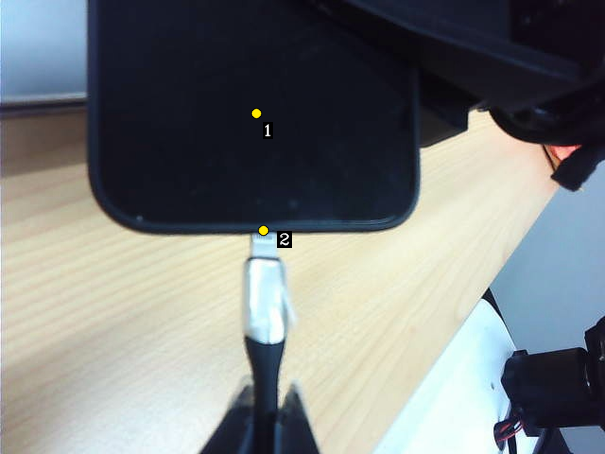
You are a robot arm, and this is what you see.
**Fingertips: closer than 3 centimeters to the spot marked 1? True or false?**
false

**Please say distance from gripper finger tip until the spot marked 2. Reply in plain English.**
Straight-line range from the fingertips to the spot marked 2: 3.8 centimeters.

